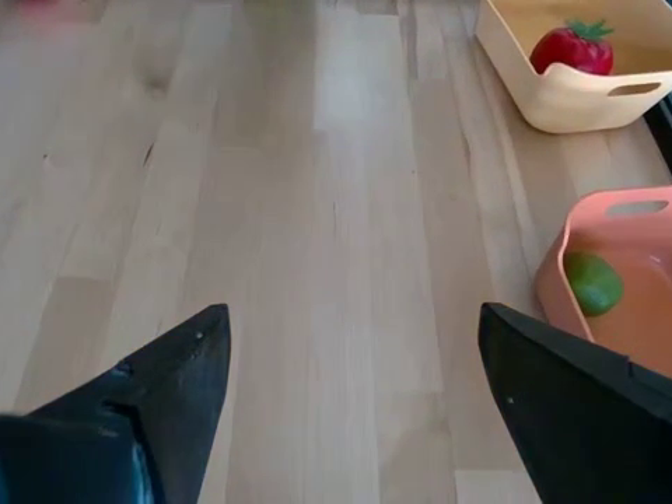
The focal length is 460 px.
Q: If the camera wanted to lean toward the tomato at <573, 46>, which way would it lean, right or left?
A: Right
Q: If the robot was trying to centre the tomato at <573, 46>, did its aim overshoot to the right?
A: No
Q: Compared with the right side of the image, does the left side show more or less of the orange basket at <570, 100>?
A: Less
